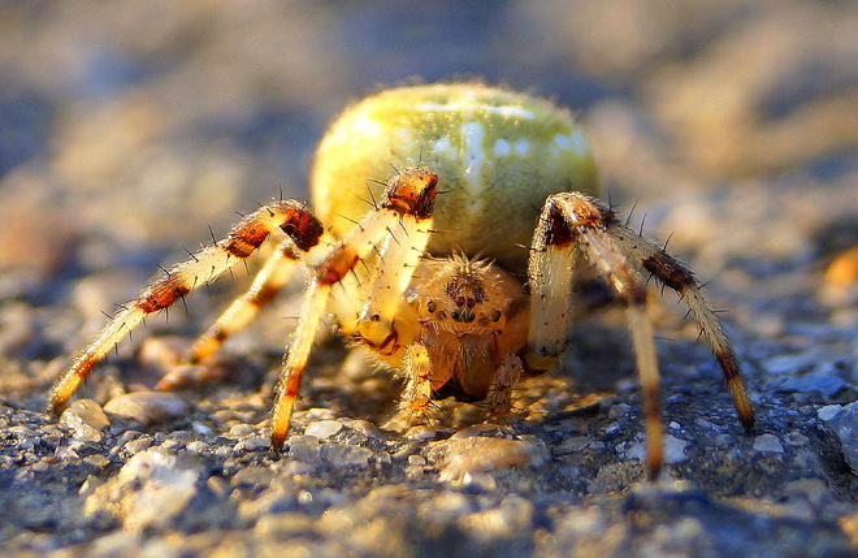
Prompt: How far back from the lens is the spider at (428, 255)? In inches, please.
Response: 2.1 in

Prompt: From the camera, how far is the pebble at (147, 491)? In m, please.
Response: 0.044 m

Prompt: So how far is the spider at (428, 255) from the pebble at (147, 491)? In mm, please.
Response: 17 mm

